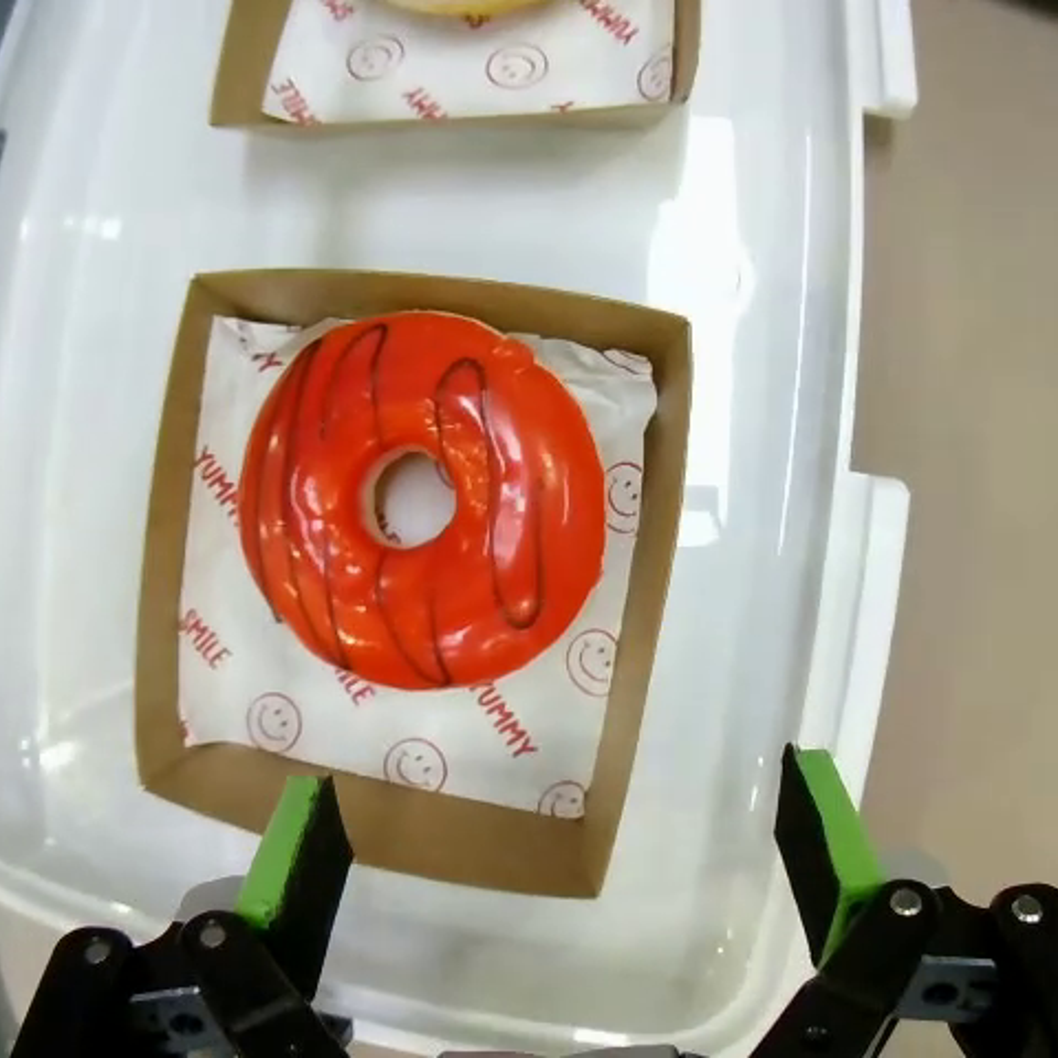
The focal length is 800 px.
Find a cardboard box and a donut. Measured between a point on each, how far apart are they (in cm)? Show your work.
Cardboard box: at (450, 838), depth ~ 20.5 cm
Donut: at (450, 611), depth ~ 18.4 cm
Difference in the image plane ~ 6.4 cm
Depth difference = 20.5 - 18.4 = 2.1 cm
Straight-line distance = sqrt(difference in the image plane**2 + depth difference**2) = sqrt(6.4**2 + 2.1**2) = 6.7 cm
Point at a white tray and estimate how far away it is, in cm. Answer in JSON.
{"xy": [715, 214], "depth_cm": 20.0}
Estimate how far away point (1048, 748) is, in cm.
19.5
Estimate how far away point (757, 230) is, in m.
0.20
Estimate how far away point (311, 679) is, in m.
0.23
